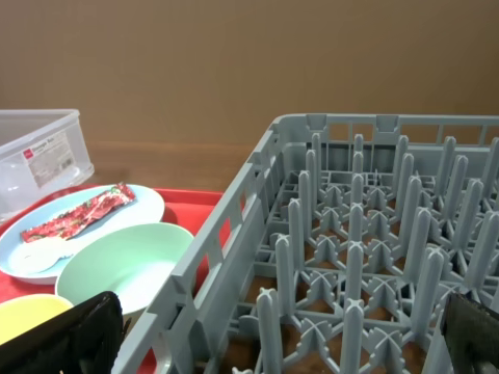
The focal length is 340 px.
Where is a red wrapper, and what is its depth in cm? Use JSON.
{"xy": [64, 226], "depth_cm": 41.0}
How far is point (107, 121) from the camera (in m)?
0.692
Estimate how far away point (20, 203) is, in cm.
44.5
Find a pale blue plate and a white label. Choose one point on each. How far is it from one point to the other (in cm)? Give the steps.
Pale blue plate: pixel (143, 211), depth ≈ 44.1 cm
White label: pixel (49, 155), depth ≈ 48.3 cm
Offset across the image ≈ 17.3 cm
Depth offset = 48.3 - 44.1 = 4.2 cm
Distance = sqrt(offset across the image^2 + depth offset^2) = sqrt(17.3^2 + 4.2^2) = 17.8 cm
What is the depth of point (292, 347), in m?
0.265
